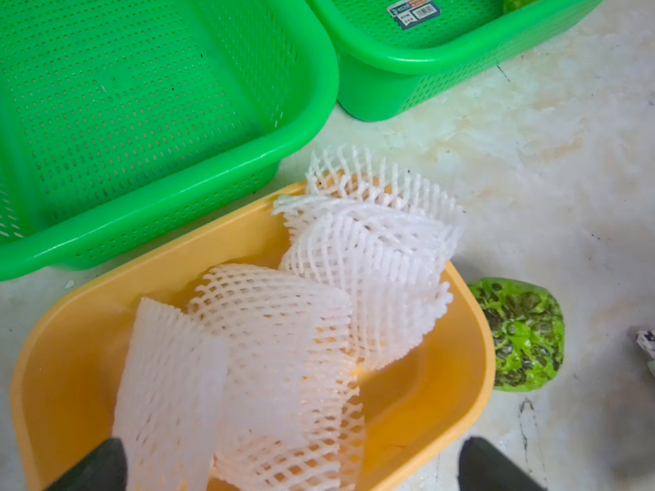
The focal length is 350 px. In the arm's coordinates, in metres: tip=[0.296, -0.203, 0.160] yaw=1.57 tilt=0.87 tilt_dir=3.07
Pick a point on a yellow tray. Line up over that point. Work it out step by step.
Yellow tray: at (427, 396)
Spot straight below the gripper: (279, 441)
Offset right in the image ≈ 0.100 m
Offset up in the image ≈ 0.023 m
Image right, in the arm's axes = (cos(yaw), sin(yaw)) = (cos(1.57), sin(1.57)) = (0.001, 1.000)
Image up, in the arm's axes = (-sin(yaw), cos(yaw)) = (-1.000, 0.001)
Move = offset right × image right + offset up × image up = 0.100 × (0.001, 1.000) + 0.023 × (-1.000, 0.001) = (-0.023, 0.100) m
Target = tip + move = (0.296, -0.203) + (-0.023, 0.100) = (0.273, -0.103) m
Length of the move = √((-0.023)² + 0.100²) = 0.103 m
Lined up to begin with (within 0.02 m)? 0.103 ≥ 0.02, so no
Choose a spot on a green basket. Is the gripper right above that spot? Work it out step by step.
Green basket: at (62, 103)
Spot straight below the gripper: (279, 441)
Offset right in the image ≈ -0.191 m
Offset up in the image ≈ 0.251 m
Image right, in the arm's axes = (cos(yaw), sin(yaw)) = (cos(1.57), sin(1.57)) = (0.001, 1.000)
Image up, in the arm's axes = (-sin(yaw), cos(yaw)) = (-1.000, 0.001)
Move = offset right × image right + offset up × image up = -0.191 × (0.001, 1.000) + 0.251 × (-1.000, 0.001) = (-0.251, -0.191) m
Target = tip + move = (0.296, -0.203) + (-0.251, -0.191) = (0.045, -0.394) m
Length of the move = √((-0.251)² + (-0.191)²) = 0.315 m
Lined up (within 0.02 m)? 0.315 ≥ 0.02, so no
